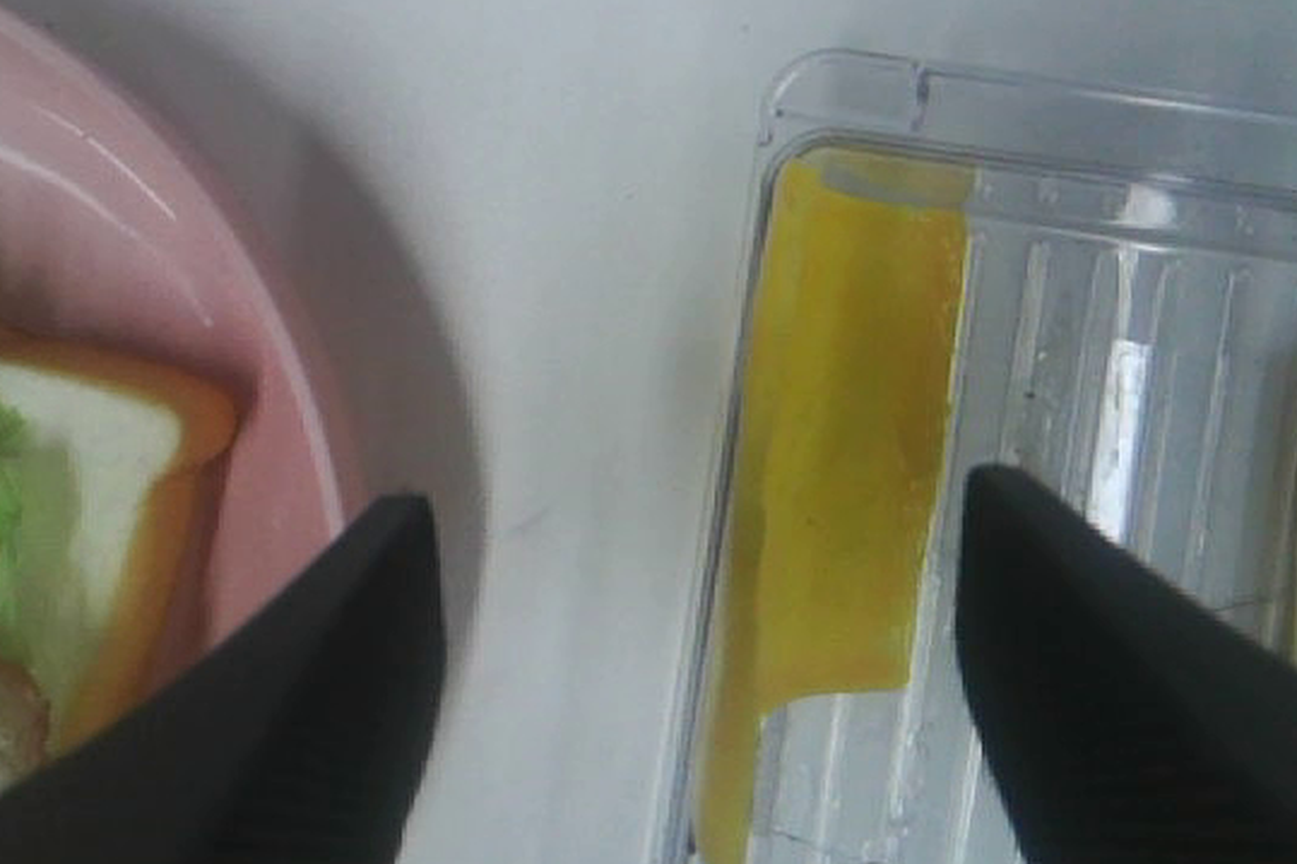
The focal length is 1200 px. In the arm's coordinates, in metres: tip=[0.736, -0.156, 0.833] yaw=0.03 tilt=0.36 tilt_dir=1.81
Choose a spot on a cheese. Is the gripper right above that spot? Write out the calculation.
Cheese: pixel (833, 419)
Where the gripper would land: (705, 432)
Offset right in the image ≈ 0.020 m
Offset up in the image ≈ 0.005 m
Image right, in the arm's axes = (cos(yaw), sin(yaw)) = (cos(0.03), sin(0.03)) = (1.000, 0.030)
Image up, in the arm's axes = (-sin(yaw), cos(yaw)) = (-0.030, 1.000)
Move = offset right × image right + offset up × image up = 0.020 × (1.000, 0.030) + 0.005 × (-0.030, 1.000) = (0.020, 0.006) m
New position = tip + move = (0.736, -0.156) + (0.020, 0.006) = (0.756, -0.150) m
Length of the move = √(0.020² + 0.006²) = 0.021 m
Lined up (within 0.02 m)? 0.021 ≥ 0.02, so no
